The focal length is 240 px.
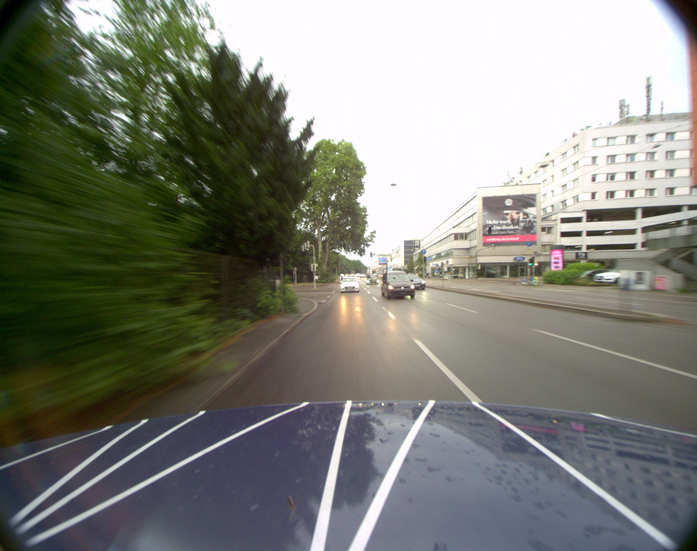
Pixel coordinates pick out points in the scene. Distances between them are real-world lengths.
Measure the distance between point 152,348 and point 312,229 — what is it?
45983 millimetres

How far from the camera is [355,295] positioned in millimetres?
20842

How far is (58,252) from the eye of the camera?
1.87 metres

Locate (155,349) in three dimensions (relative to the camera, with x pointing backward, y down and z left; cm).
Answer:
(-259, 75, 206)

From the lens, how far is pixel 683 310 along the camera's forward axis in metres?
9.60

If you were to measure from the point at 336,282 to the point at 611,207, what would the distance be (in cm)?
5363

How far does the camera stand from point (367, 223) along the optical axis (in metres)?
54.9

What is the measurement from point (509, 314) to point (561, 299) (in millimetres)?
7854

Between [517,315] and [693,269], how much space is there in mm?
19104

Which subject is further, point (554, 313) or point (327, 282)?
point (327, 282)

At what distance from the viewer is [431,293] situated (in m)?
19.6

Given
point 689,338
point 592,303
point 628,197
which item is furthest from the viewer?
point 628,197

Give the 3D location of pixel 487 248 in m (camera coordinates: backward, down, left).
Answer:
(-49.74, -6.05, -28.00)

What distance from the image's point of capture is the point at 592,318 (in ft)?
25.8

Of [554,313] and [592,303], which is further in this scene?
[592,303]

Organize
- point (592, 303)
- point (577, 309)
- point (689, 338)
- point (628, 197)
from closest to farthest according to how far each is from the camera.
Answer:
point (689, 338), point (577, 309), point (592, 303), point (628, 197)

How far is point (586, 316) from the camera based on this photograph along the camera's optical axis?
8049 mm

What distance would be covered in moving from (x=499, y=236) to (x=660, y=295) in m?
36.3

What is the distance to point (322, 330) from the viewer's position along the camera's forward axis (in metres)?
7.70

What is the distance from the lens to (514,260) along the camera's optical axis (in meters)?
48.9

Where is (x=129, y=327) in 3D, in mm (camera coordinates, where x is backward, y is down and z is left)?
(-2594, 523, 2333)

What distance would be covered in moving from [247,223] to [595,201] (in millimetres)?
64484
